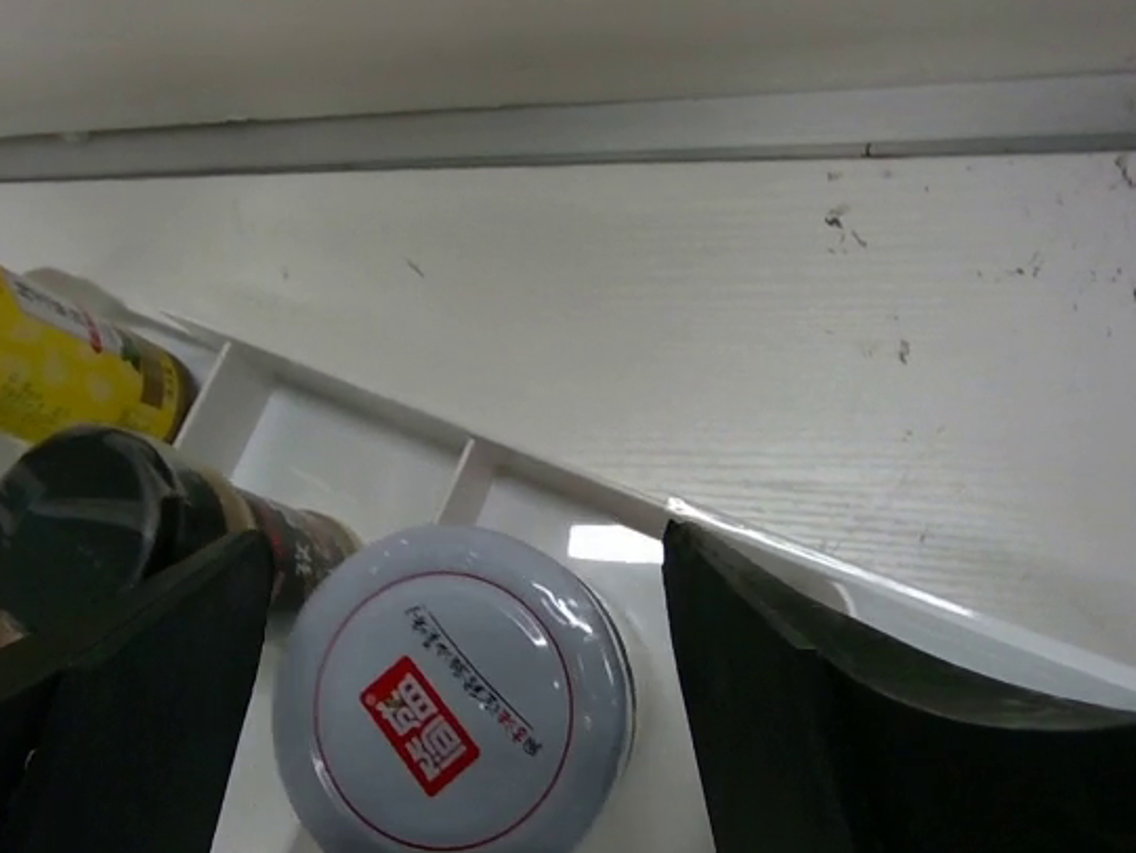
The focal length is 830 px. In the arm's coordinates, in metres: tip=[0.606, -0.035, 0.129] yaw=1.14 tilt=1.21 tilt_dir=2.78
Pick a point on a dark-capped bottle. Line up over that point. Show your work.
Dark-capped bottle: pixel (80, 526)
Spot straight below the gripper: (466, 544)
Error right in the picture ≈ -0.068 m
Error up in the picture ≈ 0.004 m
Picture right, in the arm's axes = (cos(yaw), sin(yaw)) = (cos(1.14), sin(1.14)) = (0.418, 0.909)
Picture up, in the arm's axes = (-sin(yaw), cos(yaw)) = (-0.909, 0.418)
Move = error right · picture right + error up · picture up = -0.068 · (0.418, 0.909) + 0.004 · (-0.909, 0.418) = (-0.032, -0.060) m
Goal = tip + move = (0.606, -0.035) + (-0.032, -0.060) = (0.574, -0.095) m
Distance to move = √((-0.032)² + (-0.060)²) = 0.068 m
Already lined up (within 0.02 m)? 0.068 ≥ 0.02, so no
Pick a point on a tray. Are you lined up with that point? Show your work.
Tray: pixel (912, 606)
Spot straight below the gripper: (466, 544)
Error right in the picture ≈ 0.088 m
Error up in the picture ≈ -0.007 m
Picture right, in the arm's axes = (cos(yaw), sin(yaw)) = (cos(1.14), sin(1.14)) = (0.418, 0.909)
Picture up, in the arm's axes = (-sin(yaw), cos(yaw)) = (-0.909, 0.418)
Move = error right · picture right + error up · picture up = 0.088 · (0.418, 0.909) + (-0.007) · (-0.909, 0.418) = (0.043, 0.077) m
Goal = tip + move = (0.606, -0.035) + (0.043, 0.077) = (0.649, 0.042) m
Distance to move = √(0.043² + 0.077²) = 0.088 m
Lined up (within 0.02 m)? 0.088 ≥ 0.02, so no
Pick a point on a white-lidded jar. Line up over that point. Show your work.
White-lidded jar: pixel (450, 736)
Spot straight below the gripper: (466, 544)
Error right in the picture ≈ -0.002 m
Error up in the picture ≈ -0.032 m
Picture right, in the arm's axes = (cos(yaw), sin(yaw)) = (cos(1.14), sin(1.14)) = (0.418, 0.909)
Picture up, in the arm's axes = (-sin(yaw), cos(yaw)) = (-0.909, 0.418)
Move = error right · picture right + error up · picture up = -0.002 · (0.418, 0.909) + (-0.032) · (-0.909, 0.418) = (0.028, -0.015) m
Goal = tip + move = (0.606, -0.035) + (0.028, -0.015) = (0.634, -0.050) m
Distance to move = √(0.028² + (-0.015)²) = 0.032 m
Already lined up (within 0.02 m)? 0.032 ≥ 0.02, so no
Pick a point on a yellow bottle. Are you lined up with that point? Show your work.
Yellow bottle: pixel (9, 358)
Spot straight below the gripper: (466, 544)
Error right in the picture ≈ -0.112 m
Error up in the picture ≈ 0.051 m
Picture right, in the arm's axes = (cos(yaw), sin(yaw)) = (cos(1.14), sin(1.14)) = (0.418, 0.909)
Picture up, in the arm's axes = (-sin(yaw), cos(yaw)) = (-0.909, 0.418)
Move = error right · picture right + error up · picture up = -0.112 · (0.418, 0.909) + 0.051 · (-0.909, 0.418) = (-0.093, -0.080) m
Goal = tip + move = (0.606, -0.035) + (-0.093, -0.080) = (0.513, -0.115) m
Distance to move = √((-0.093)² + (-0.080)²) = 0.123 m
Lined up (within 0.02 m)? 0.123 ≥ 0.02, so no
